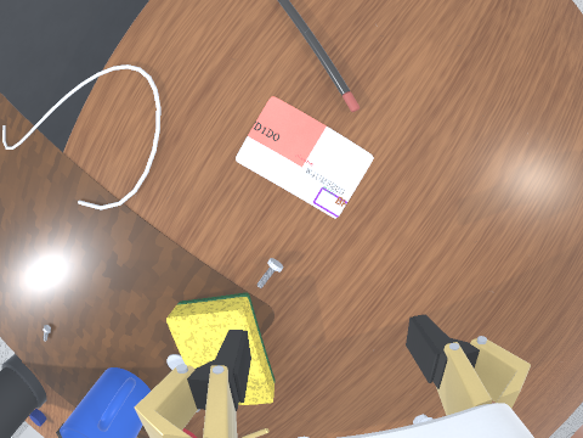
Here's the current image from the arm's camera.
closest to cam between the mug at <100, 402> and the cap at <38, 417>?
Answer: mug
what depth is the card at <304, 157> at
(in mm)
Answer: 202
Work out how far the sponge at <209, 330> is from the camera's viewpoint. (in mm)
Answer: 197
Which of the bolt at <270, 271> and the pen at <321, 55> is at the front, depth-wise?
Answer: pen
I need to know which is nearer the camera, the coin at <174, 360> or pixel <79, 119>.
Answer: pixel <79, 119>
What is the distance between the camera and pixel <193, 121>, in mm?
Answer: 198
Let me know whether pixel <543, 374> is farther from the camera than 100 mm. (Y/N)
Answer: Y.
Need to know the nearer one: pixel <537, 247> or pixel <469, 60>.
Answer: pixel <469, 60>
